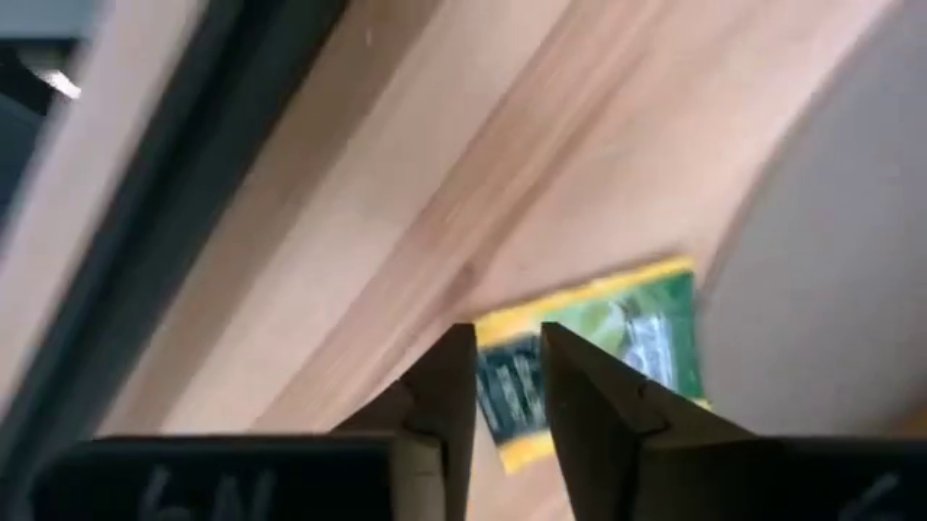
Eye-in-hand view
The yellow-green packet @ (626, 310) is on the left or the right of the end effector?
right

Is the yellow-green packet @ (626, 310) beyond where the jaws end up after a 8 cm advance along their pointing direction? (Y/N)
N

